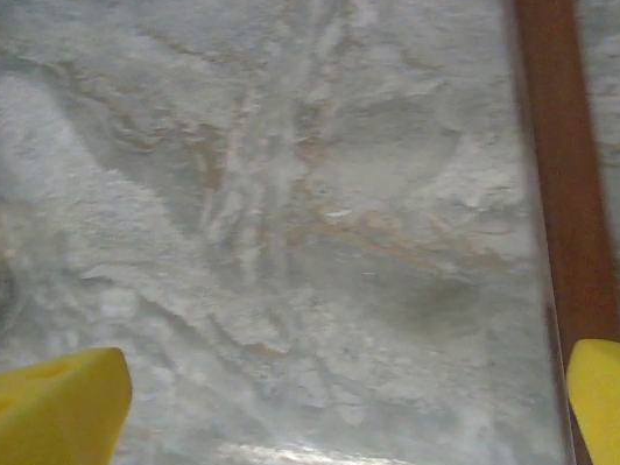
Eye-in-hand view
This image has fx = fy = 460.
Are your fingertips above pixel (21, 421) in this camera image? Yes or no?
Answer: Yes.
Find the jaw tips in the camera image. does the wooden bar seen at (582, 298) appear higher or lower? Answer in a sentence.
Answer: In the camera image, the wooden bar seen at (582, 298) appears higher than the jaw tips.
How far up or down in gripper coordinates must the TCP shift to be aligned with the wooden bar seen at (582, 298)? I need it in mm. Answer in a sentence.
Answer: The TCP, moving up or down in the gripper frame to center on the wooden bar seen at (582, 298), needs to go 24mm down.
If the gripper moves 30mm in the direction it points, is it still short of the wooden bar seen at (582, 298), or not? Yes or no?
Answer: yes
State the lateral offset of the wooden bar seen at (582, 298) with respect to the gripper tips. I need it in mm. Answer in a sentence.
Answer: I need to move sideways to line up with the wooden bar seen at (582, 298), and the move is 78mm to the right.
